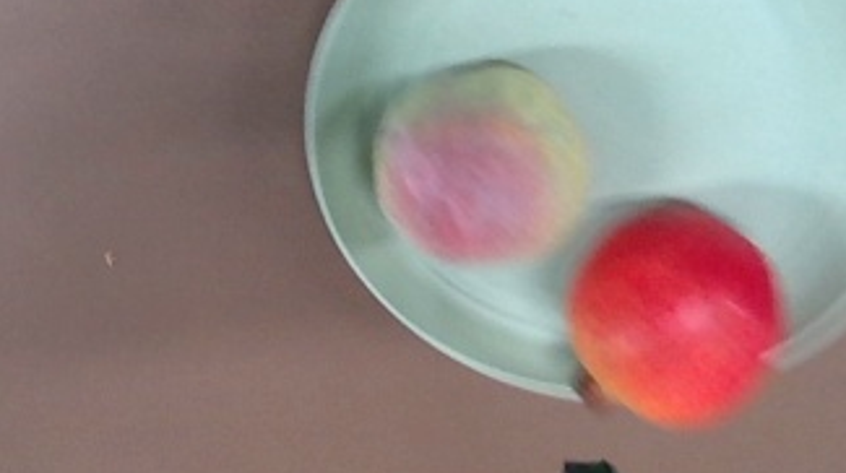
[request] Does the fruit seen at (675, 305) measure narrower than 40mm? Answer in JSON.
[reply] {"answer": false}
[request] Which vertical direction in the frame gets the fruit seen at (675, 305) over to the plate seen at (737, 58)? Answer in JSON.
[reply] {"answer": "up"}
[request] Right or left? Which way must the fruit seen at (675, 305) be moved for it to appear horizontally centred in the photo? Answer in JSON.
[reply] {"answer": "left"}
